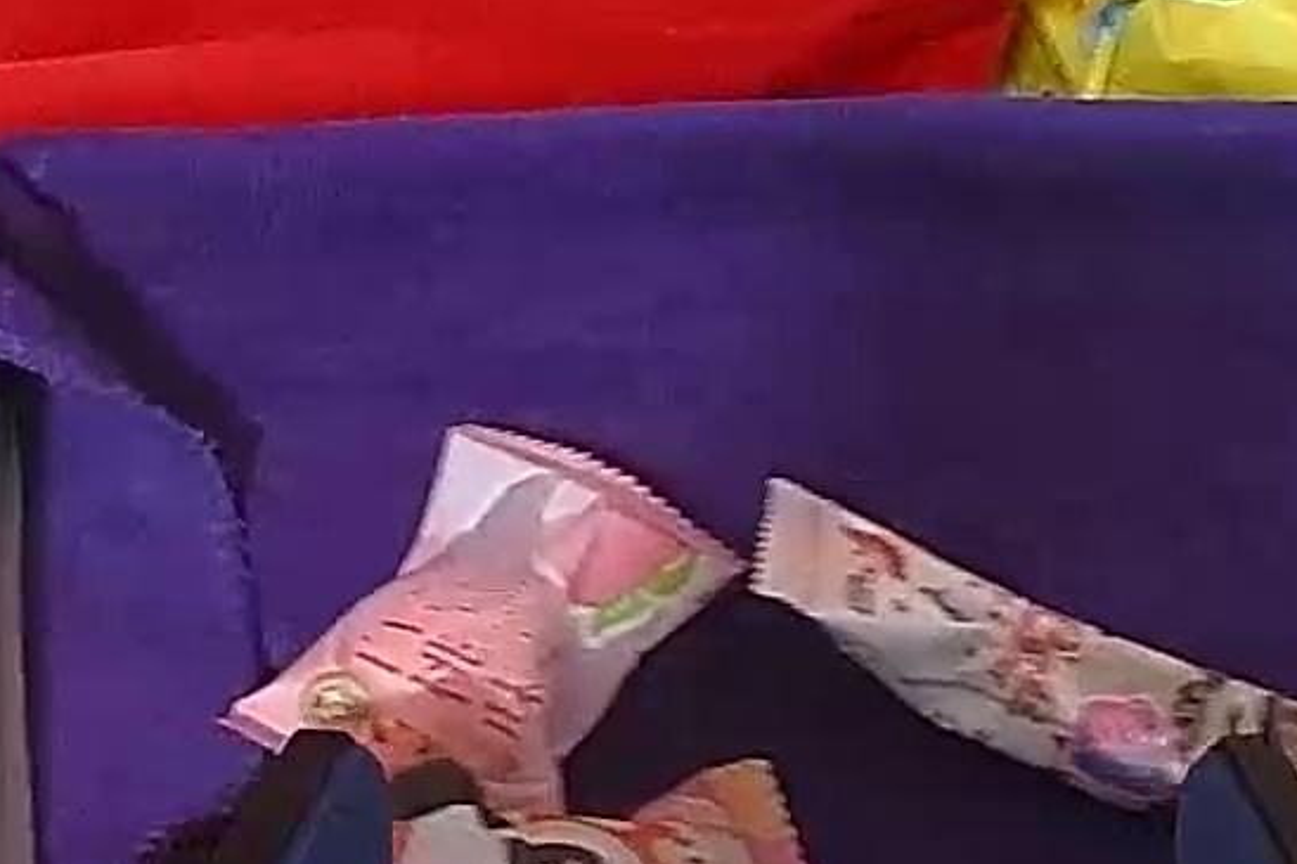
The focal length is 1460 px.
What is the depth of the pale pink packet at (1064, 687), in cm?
23.5
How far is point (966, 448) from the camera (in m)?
0.273
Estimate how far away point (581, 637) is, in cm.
21.6
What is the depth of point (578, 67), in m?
0.260
